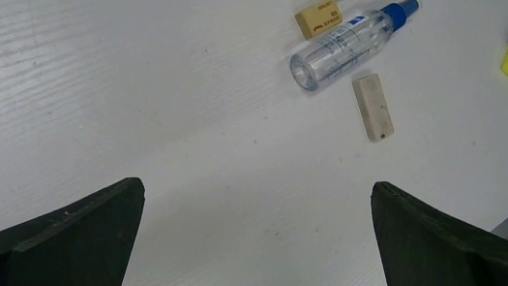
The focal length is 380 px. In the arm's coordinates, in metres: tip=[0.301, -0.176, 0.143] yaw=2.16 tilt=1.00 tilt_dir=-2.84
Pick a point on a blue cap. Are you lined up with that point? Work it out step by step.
Blue cap: at (399, 12)
Where the gripper would land if lowered vertically: (186, 177)
Error right in the picture ≈ 0.163 m
Error up in the picture ≈ 0.135 m
Picture right, in the arm's axes = (cos(yaw), sin(yaw)) = (cos(2.16), sin(2.16)) = (-0.556, 0.831)
Picture up, in the arm's axes = (-sin(yaw), cos(yaw)) = (-0.831, -0.556)
Move = error right × picture right + error up × picture up = 0.163 × (-0.556, 0.831) + 0.135 × (-0.831, -0.556) = (-0.203, 0.060) m
New position = tip + move = (0.301, -0.176) + (-0.203, 0.060) = (0.098, -0.116) m
Length of the move = √((-0.203)² + 0.060²) = 0.212 m
Lined up (within 0.02 m)? 0.212 ≥ 0.02, so no
